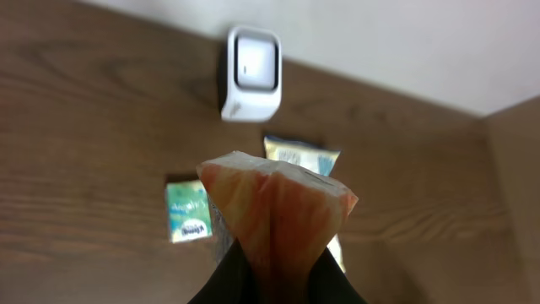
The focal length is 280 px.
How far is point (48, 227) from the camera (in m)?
0.309
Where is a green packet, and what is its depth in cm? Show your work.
Pixel: (190, 222)
Edge pixels: (185, 181), (191, 239)
Apparent span = √((191 - 185)² + (239 - 181)²) = 58 px
Real span ≈ 7.5 cm
Depth = focal length × real span / apparent span = 280 × 7.5 / 58 = 36.2 cm
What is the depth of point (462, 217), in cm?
67.0
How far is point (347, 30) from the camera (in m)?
0.467
